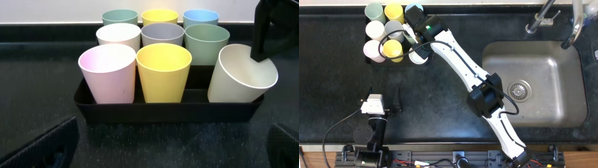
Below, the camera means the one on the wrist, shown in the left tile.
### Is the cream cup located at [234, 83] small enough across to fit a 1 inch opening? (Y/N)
N

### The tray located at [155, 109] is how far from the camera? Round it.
10 inches

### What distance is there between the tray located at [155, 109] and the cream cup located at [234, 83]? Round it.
4 inches

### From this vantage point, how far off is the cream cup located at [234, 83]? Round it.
10 inches

